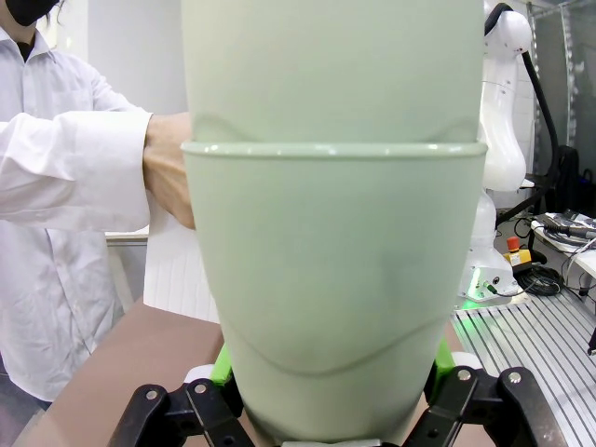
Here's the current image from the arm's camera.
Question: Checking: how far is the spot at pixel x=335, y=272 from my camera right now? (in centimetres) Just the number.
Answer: 6.9

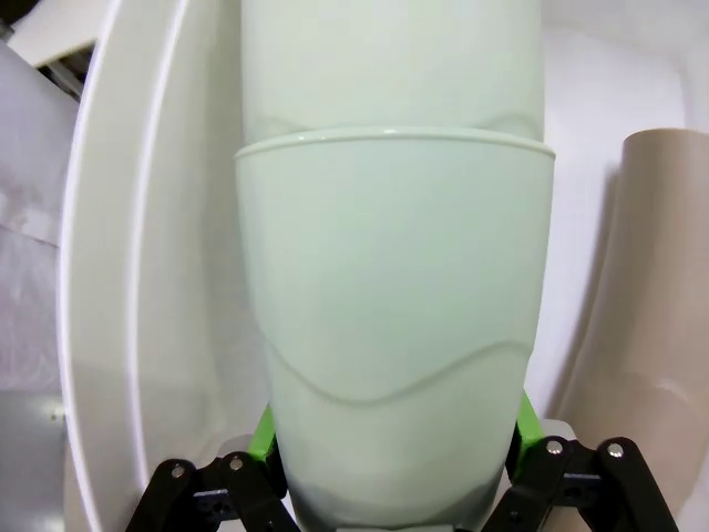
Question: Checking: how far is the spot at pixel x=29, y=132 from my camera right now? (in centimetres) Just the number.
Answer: 29.9

